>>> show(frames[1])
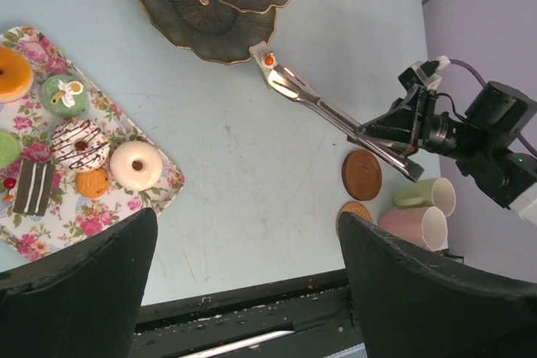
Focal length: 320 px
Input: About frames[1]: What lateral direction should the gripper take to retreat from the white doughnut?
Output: right
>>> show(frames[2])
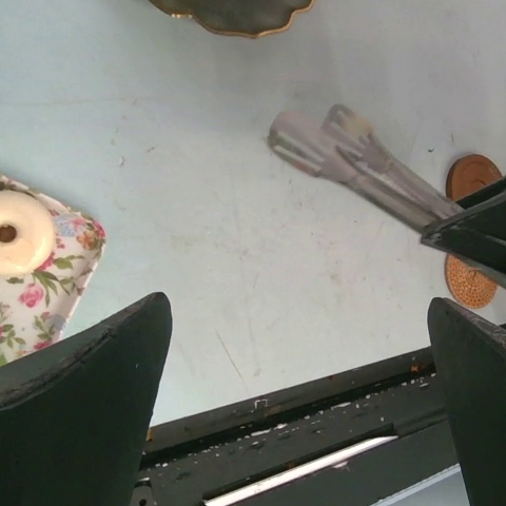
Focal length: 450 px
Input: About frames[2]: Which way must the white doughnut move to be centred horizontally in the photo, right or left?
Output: right
